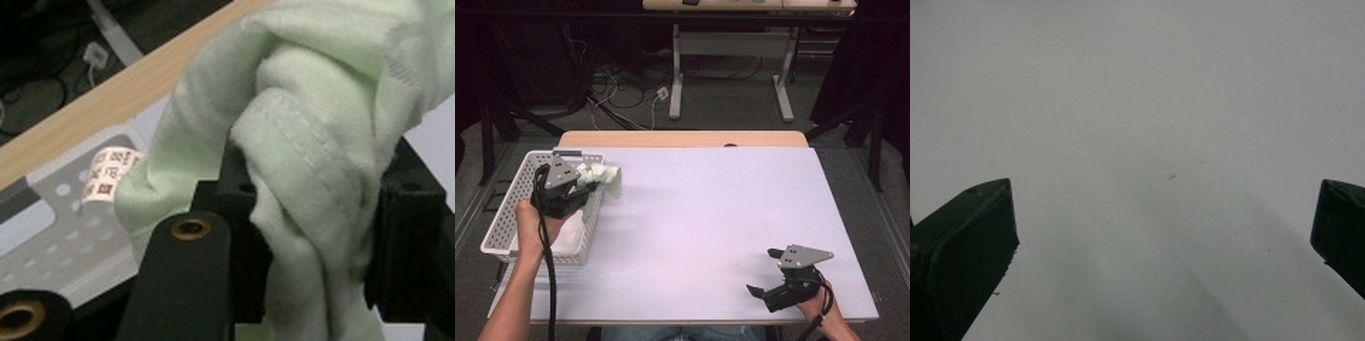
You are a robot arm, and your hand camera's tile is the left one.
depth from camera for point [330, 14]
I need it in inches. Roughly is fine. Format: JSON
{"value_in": 3}
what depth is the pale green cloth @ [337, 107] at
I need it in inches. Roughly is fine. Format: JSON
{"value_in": 3}
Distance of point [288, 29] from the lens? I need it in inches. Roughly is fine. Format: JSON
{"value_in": 4}
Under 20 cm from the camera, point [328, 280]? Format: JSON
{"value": true}
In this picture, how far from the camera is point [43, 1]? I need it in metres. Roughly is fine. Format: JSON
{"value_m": 2.05}
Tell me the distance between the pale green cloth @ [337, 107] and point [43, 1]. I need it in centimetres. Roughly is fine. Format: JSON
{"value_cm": 224}
